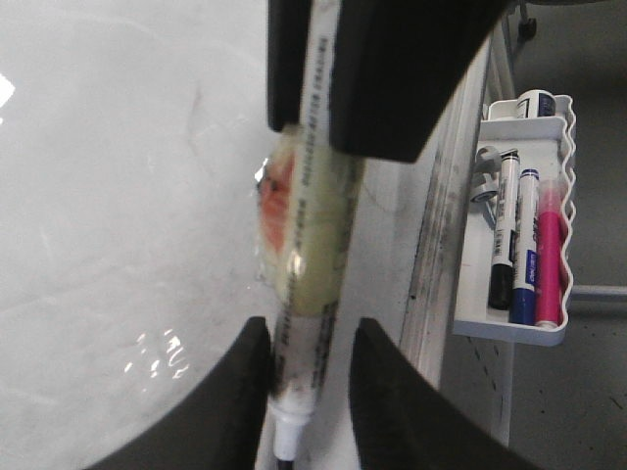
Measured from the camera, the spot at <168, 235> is 0.173 m away.
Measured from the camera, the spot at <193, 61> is 0.212 m away.
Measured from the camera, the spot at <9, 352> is 0.140 m away.
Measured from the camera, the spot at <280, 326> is 0.109 m away.
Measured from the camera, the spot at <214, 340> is 0.098 m away.
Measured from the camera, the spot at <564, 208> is 0.382 m away.
